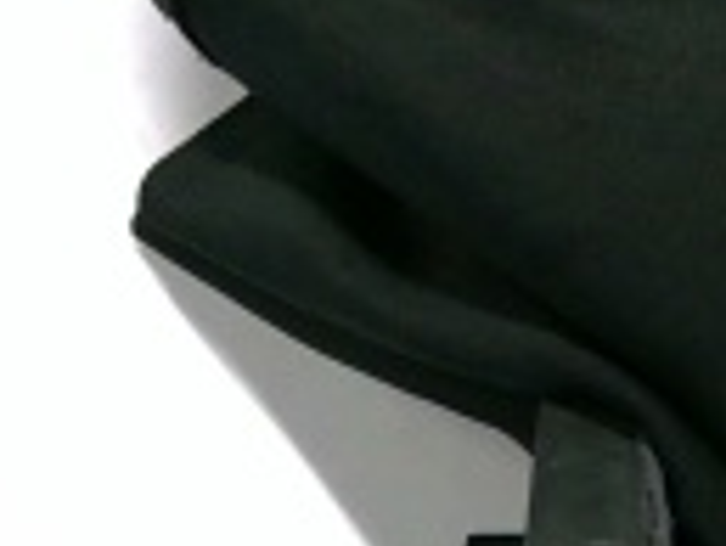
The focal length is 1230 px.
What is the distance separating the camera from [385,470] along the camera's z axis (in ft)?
0.480

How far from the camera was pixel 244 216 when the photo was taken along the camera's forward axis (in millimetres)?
143

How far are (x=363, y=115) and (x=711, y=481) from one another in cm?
5.4

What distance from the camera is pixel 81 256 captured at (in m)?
0.176

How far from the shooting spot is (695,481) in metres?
0.087

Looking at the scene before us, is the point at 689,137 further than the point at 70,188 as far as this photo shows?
No

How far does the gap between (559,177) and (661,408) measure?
2.5cm

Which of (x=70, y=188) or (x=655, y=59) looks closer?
(x=655, y=59)

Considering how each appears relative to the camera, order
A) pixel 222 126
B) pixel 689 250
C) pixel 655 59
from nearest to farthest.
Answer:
pixel 689 250, pixel 655 59, pixel 222 126

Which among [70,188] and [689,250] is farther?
[70,188]

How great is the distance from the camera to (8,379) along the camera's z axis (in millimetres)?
166

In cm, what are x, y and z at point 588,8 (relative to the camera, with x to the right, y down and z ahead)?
(2.6, -3.0, 13.8)

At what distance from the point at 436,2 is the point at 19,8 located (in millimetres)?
93

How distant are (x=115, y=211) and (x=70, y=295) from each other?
0.014 meters

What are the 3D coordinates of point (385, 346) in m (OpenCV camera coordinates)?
(0.003, 0.007, 0.125)

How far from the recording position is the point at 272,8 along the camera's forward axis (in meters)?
0.138

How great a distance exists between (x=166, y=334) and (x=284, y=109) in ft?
0.128

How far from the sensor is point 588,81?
0.397 ft

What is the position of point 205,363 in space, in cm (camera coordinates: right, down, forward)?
(-1.9, 1.2, 16.2)

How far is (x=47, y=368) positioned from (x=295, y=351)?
32 mm

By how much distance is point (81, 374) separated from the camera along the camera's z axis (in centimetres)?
16.5

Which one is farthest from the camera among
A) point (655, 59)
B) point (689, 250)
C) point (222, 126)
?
point (222, 126)

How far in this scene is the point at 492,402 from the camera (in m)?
0.112
